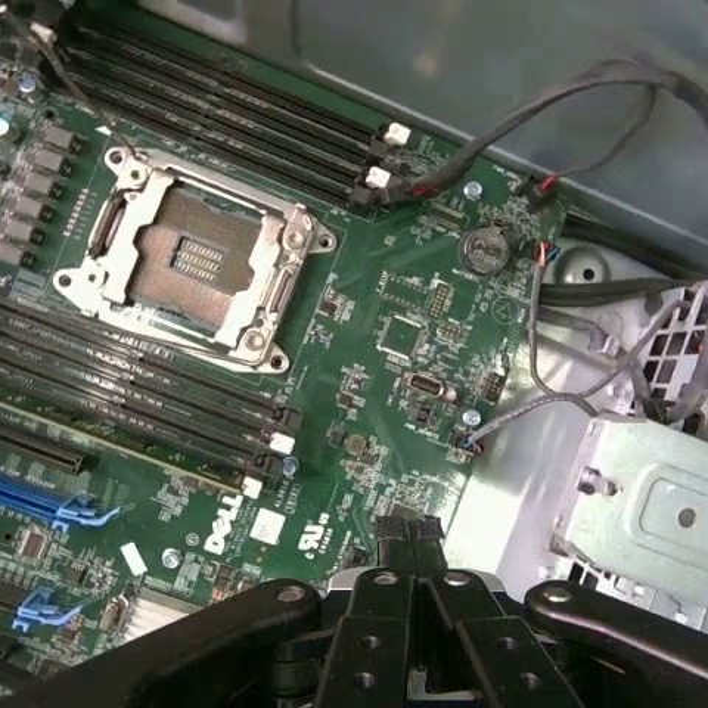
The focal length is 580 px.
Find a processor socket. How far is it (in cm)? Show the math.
Position in the image: (195, 254)
Opposite edges: (95, 222), (289, 297)
Size in pixels = √((289 − 95)² + (297 − 222)²) = 208 px
Actual size ≈ 8.5 cm
Depth = focal length × actual size ÷ size in pixels = 580 × 8.5 ÷ 208 = 23.7 cm
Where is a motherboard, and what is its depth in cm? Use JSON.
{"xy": [192, 360], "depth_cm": 24.5}
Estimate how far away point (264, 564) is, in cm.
24.7
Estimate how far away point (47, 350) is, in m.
0.238
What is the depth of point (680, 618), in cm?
19.0
